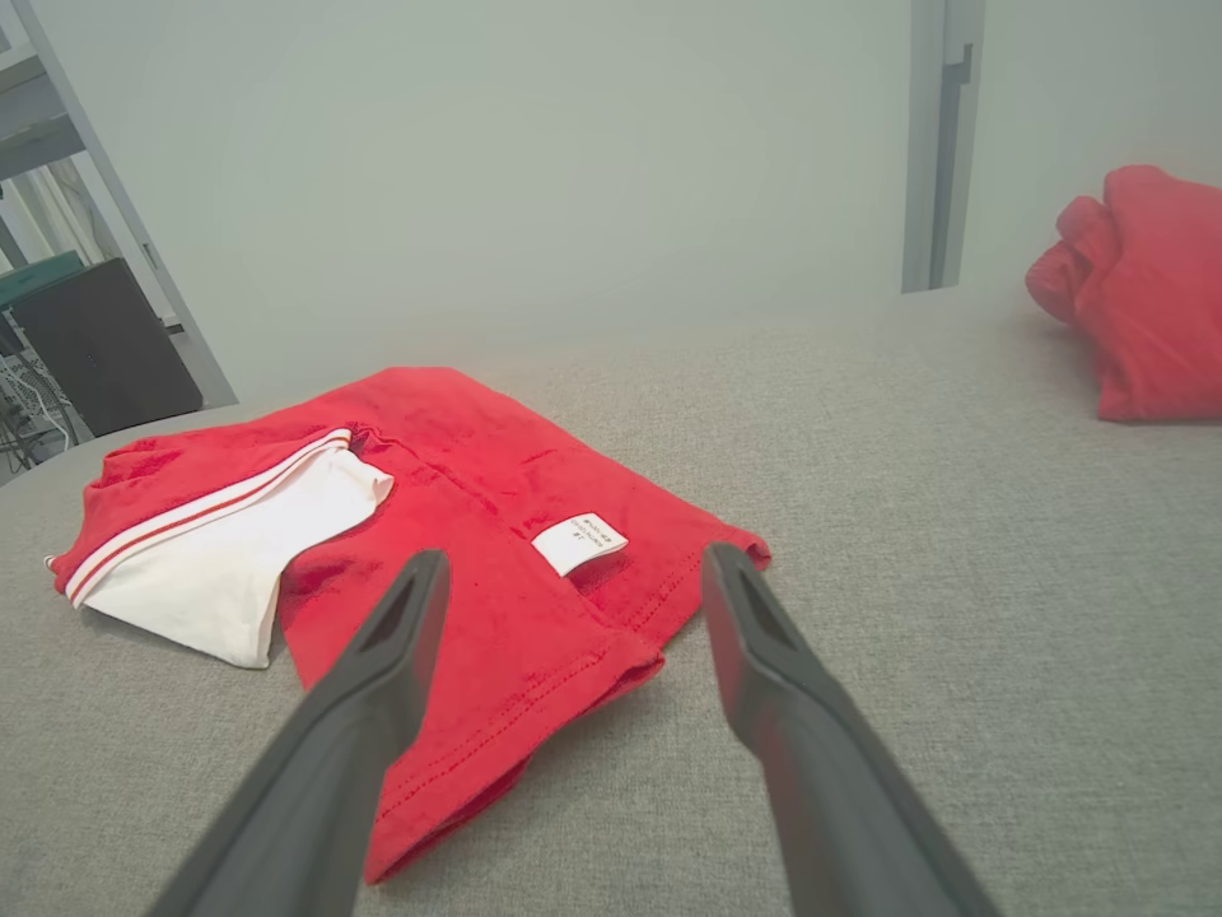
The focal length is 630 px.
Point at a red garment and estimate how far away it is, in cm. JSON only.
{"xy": [553, 638], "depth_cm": 20.8}
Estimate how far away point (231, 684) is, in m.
0.26
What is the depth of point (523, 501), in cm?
29.2
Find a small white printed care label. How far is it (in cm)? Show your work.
Location: (582, 539)
Opposite edges: (544, 557), (610, 526)
Apparent size = sqrt((610 - 544)^2 + (557 - 526)^2) = 73 px
Actual size ≈ 2.9 cm
Distance from the camera = focal length * actual size / apparent size = 630 * 2.9 / 73 = 25.0 cm
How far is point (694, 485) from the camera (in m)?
0.29
